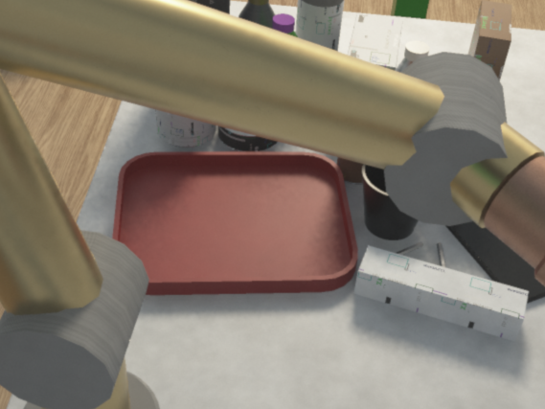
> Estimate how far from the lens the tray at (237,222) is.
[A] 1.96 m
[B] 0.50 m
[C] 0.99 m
[C] 0.99 m
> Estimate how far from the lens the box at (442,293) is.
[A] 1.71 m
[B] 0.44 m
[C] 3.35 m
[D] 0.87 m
[D] 0.87 m
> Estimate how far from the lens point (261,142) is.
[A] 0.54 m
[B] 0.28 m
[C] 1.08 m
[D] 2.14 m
[C] 1.08 m
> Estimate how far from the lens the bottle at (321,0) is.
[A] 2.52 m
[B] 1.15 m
[B] 1.15 m
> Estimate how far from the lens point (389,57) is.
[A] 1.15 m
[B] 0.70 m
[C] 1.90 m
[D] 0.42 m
[A] 1.15 m
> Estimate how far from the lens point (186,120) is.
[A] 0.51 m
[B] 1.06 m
[B] 1.06 m
